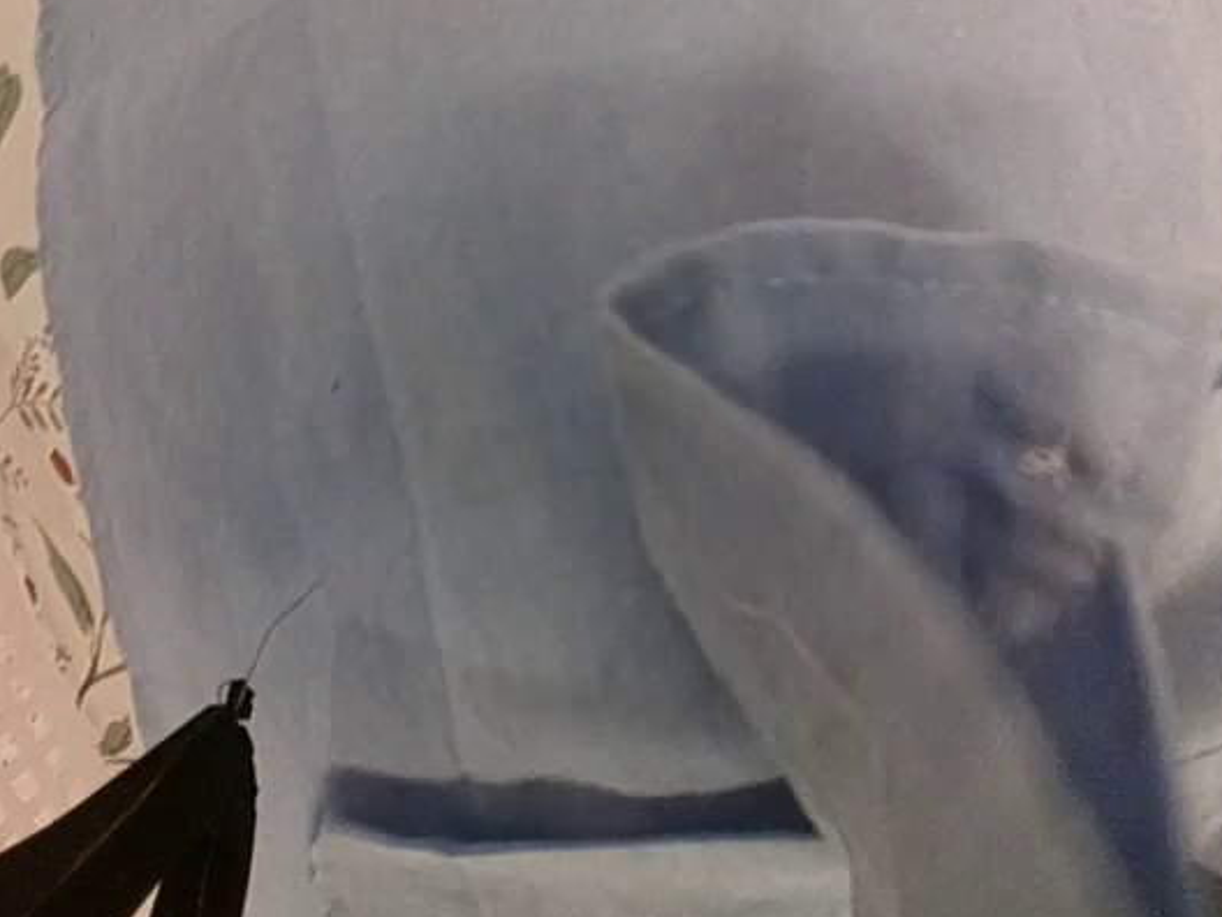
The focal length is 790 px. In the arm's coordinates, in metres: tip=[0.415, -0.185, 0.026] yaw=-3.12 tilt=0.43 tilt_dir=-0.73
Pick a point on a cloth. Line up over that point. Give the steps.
Cloth: at (392, 79)
Going straight down, the gripper lands at: (637, 667)
Error right in the picture ≈ -0.039 m
Error up in the picture ≈ 0.091 m
Picture right, in the arm's axes = (cos(yaw), sin(yaw)) = (cos(-3.12), sin(-3.12)) = (-1.000, -0.022)
Picture up, in the arm's axes = (-sin(yaw), cos(yaw)) = (0.022, -1.000)
Move = error right × picture right + error up × picture up = -0.039 × (-1.000, -0.022) + 0.091 × (0.022, -1.000) = (0.041, -0.090) m
Target = tip + move = (0.415, -0.185) + (0.041, -0.090) = (0.456, -0.275) m
Length of the move = √(0.041² + (-0.090)²) = 0.099 m
Lined up already (within 0.02 m)? 0.099 ≥ 0.02, so no
